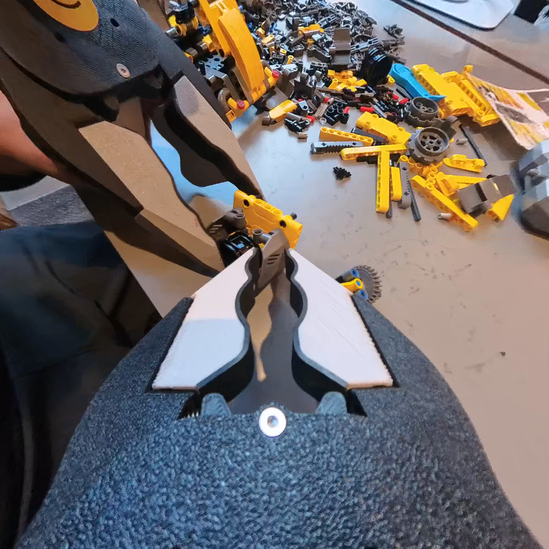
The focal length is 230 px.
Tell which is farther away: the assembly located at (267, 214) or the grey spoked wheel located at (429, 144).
The grey spoked wheel.
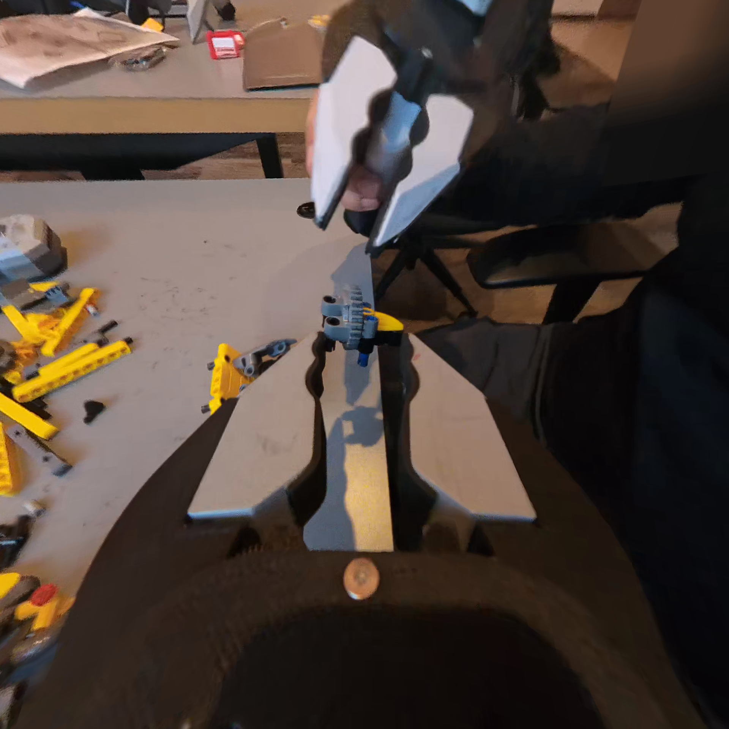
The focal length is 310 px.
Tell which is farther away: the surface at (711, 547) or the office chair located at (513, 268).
The office chair located at (513, 268).
